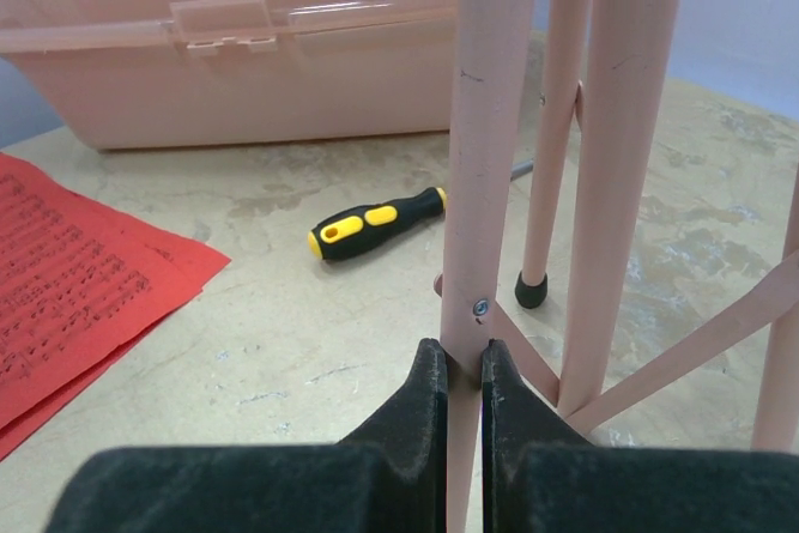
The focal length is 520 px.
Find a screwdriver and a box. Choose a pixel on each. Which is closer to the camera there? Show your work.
Screwdriver: pixel (351, 232), depth ≈ 34.8 cm
Box: pixel (192, 72), depth ≈ 40.3 cm
Compare the depths: 34.8 < 40.3
Answer: screwdriver
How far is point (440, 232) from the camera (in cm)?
37.8
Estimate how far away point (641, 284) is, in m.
0.33
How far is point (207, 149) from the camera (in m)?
0.48
